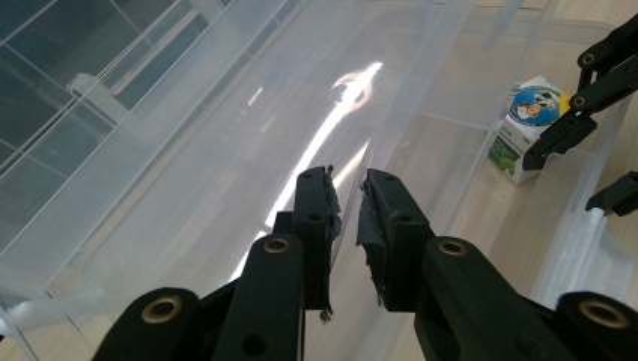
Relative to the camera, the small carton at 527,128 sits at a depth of 22.8 cm.
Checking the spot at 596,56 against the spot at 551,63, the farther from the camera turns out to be the spot at 551,63.
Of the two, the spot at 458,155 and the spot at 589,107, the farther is the spot at 458,155.
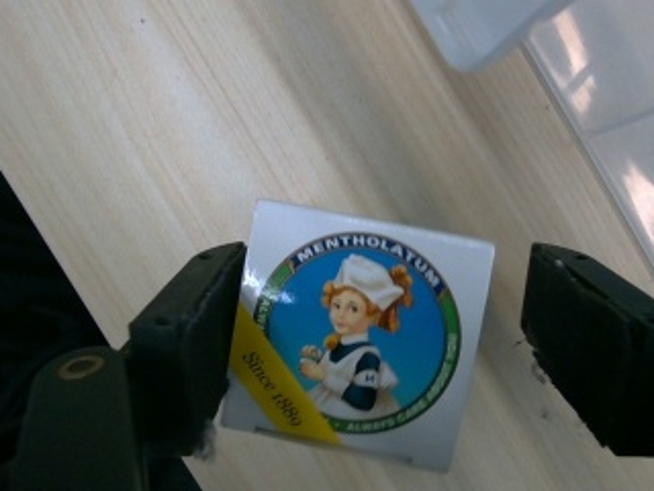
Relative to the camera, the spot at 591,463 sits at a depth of 14.3 cm.
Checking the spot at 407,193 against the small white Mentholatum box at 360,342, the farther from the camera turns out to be the spot at 407,193.
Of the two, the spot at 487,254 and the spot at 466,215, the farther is the spot at 466,215.
